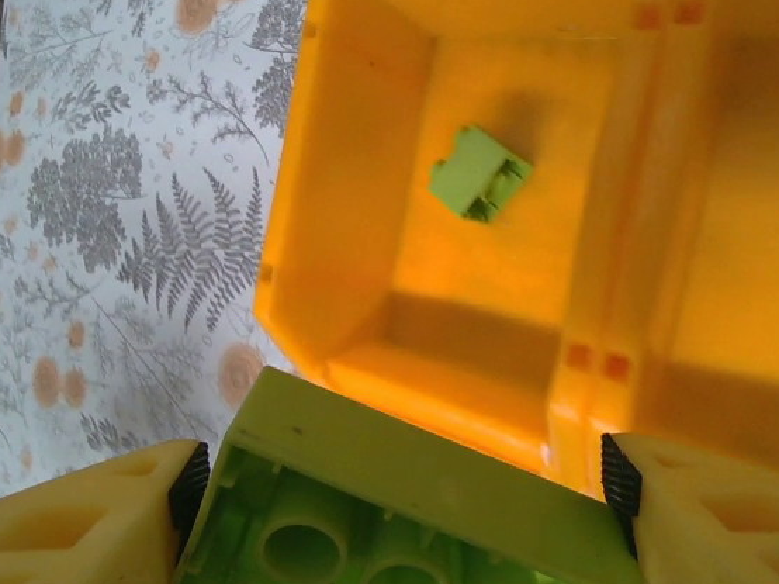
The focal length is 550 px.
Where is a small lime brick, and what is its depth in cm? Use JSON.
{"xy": [480, 173], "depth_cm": 20.5}
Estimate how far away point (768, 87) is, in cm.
18.5
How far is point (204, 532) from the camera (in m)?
0.079
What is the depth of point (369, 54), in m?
0.207
